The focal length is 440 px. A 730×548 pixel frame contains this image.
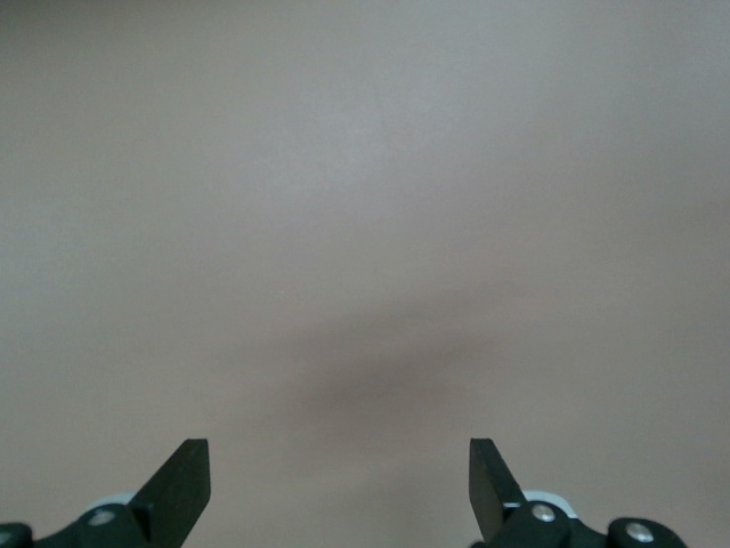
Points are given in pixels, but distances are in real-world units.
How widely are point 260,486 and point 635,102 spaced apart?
662mm

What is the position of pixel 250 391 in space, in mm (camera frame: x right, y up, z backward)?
(-151, -143, -565)

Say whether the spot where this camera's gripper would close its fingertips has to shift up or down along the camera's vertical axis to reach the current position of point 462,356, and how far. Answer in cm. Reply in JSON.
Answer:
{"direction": "down", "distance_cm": 3.5}

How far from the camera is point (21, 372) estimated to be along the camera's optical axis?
562 millimetres

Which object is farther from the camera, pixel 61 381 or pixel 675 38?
pixel 61 381

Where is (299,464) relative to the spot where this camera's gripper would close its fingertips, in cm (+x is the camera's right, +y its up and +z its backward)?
(-8.0, -17.9, -41.1)

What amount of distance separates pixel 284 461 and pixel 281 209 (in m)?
0.33

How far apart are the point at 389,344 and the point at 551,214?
251 millimetres

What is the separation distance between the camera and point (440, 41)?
49.9cm

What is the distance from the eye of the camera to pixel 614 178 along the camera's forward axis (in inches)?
20.44

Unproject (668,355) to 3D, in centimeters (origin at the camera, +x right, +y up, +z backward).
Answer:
(37.7, -9.6, -54.9)

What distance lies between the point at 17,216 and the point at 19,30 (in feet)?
0.69

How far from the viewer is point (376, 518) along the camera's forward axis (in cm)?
58.4

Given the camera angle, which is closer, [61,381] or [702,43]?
[702,43]

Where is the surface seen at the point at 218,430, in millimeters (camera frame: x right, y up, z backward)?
(-195, -197, -572)

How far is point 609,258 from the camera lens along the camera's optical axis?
53.3cm

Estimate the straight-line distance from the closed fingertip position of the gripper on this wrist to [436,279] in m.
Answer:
0.39

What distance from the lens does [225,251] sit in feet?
1.77

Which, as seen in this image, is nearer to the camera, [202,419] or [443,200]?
[443,200]

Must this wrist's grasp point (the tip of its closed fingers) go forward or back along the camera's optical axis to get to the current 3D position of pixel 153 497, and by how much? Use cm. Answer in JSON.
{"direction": "back", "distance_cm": 5.0}

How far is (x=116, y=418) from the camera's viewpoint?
570mm

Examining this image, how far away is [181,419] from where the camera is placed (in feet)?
1.87

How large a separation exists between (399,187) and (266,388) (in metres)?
0.30

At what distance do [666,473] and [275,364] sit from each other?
52.5 centimetres

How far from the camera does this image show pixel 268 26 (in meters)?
0.50
